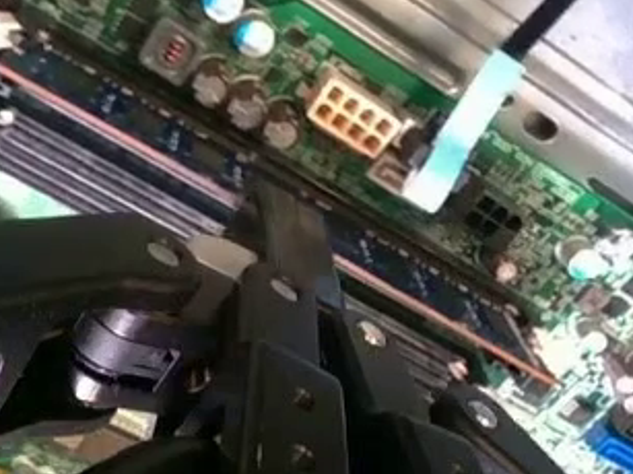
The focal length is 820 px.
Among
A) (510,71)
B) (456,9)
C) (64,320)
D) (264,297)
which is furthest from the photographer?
(456,9)

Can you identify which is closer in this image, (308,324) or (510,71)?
(308,324)

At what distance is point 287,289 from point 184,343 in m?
0.021

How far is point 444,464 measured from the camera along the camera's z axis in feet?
0.303

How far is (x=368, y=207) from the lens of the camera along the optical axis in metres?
0.196

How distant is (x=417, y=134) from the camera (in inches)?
7.17

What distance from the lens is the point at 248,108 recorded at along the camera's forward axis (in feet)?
0.564

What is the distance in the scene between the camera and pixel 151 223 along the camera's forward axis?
11.9cm

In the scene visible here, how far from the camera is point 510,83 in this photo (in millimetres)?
174

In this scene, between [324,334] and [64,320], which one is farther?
[324,334]

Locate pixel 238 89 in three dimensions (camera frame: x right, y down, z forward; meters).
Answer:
(-0.017, -0.031, 0.175)

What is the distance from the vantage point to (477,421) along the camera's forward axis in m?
0.117

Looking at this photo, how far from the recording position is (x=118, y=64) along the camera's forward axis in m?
0.175

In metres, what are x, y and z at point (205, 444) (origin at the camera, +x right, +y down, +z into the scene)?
(-0.012, 0.023, 0.088)

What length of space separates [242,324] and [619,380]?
15.0 cm

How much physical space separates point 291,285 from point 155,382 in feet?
0.092

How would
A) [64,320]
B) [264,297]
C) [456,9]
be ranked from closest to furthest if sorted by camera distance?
[64,320] → [264,297] → [456,9]

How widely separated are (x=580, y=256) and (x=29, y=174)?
132 mm

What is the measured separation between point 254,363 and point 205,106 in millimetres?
97

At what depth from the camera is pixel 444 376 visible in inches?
8.39

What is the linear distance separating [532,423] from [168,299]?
15.6cm

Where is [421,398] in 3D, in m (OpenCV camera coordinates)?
(0.015, 0.023, 0.117)
